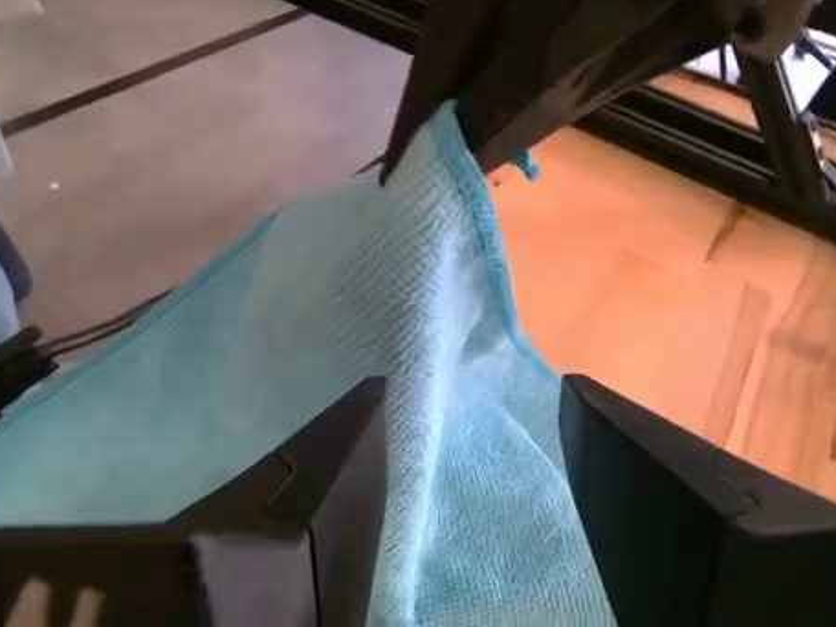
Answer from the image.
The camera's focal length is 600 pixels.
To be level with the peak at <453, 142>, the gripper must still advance 5 centimetres.
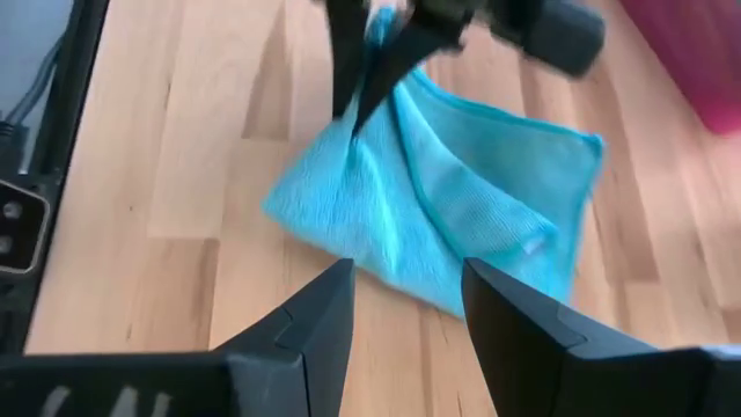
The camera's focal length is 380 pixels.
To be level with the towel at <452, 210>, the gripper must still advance 13 centimetres.
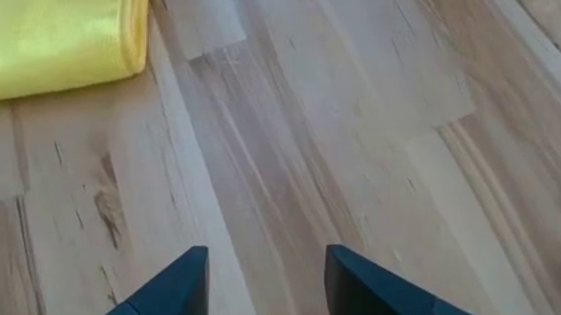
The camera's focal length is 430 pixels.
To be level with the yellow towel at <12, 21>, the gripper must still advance 15 centimetres.
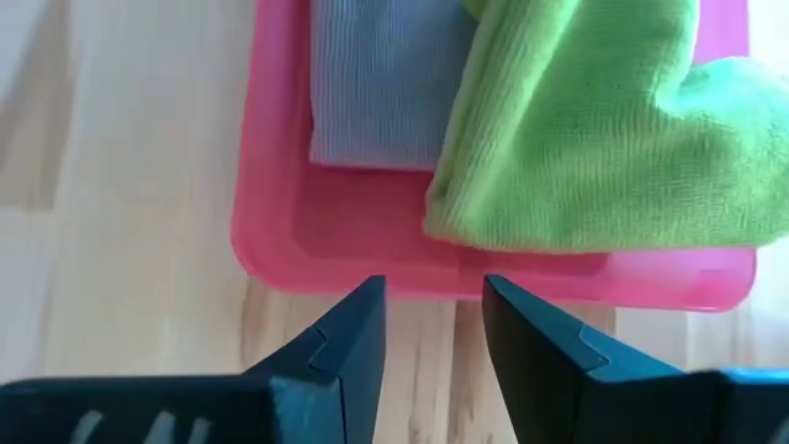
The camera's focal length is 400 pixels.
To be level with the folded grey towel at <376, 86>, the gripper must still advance 10 centimetres.
